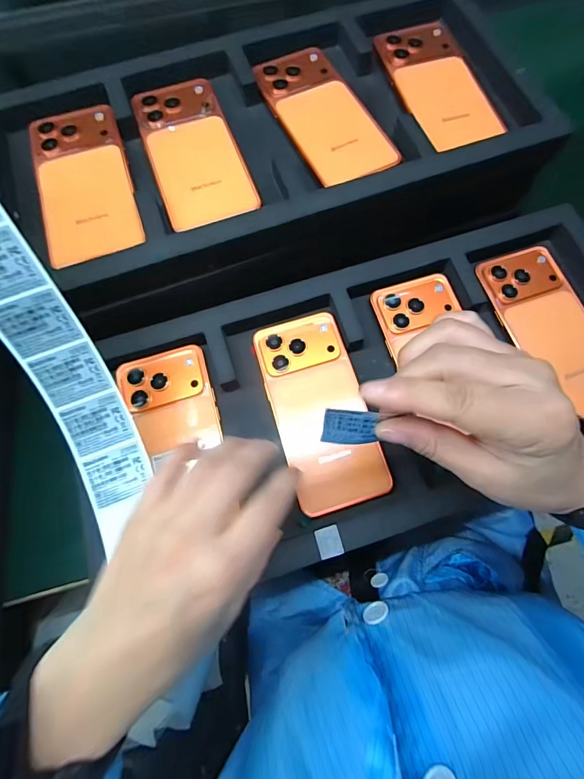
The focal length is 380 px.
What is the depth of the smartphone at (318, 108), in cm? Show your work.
Opposite edges: (280, 57), (365, 177)
Actual span across the line of sight ~ 13.3 cm
Apparent span = sqrt((365 - 280)**2 + (177 - 57)**2) = 147 px
Depth = focal length * actual span / apparent span = 380 * 13.3 / 147 = 34.4 cm
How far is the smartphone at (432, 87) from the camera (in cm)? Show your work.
Opposite edges: (403, 29), (471, 143)
Actual span across the line of sight ~ 12.4 cm
Apparent span = sqrt((471 - 403)**2 + (143 - 29)**2) = 133 px
Depth = focal length * actual span / apparent span = 380 * 12.4 / 133 = 35.4 cm
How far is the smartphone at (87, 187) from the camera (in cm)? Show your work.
Opposite edges: (66, 113), (99, 257)
Actual span across the line of sight ~ 12.5 cm
Apparent span = sqrt((99 - 66)**2 + (257 - 113)**2) = 148 px
Depth = focal length * actual span / apparent span = 380 * 12.5 / 148 = 32.1 cm
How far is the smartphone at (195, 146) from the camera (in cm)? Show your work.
Opposite edges: (173, 84), (219, 221)
Actual span across the line of sight ~ 12.6 cm
Apparent span = sqrt((219 - 173)**2 + (221 - 84)**2) = 145 px
Depth = focal length * actual span / apparent span = 380 * 12.6 / 145 = 33.0 cm
